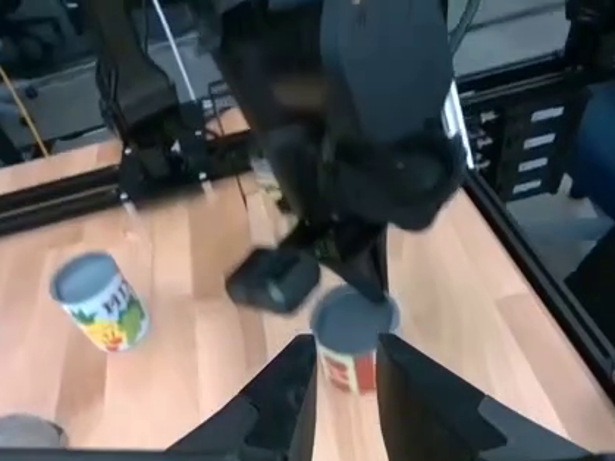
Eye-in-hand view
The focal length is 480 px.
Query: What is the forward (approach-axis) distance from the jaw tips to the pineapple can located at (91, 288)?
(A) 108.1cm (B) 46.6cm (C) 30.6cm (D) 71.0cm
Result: (C) 30.6cm
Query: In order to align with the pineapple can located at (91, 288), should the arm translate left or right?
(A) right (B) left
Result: (B) left
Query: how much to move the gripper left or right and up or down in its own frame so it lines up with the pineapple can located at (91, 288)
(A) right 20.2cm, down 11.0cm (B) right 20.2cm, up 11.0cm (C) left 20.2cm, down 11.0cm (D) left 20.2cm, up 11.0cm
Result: (C) left 20.2cm, down 11.0cm
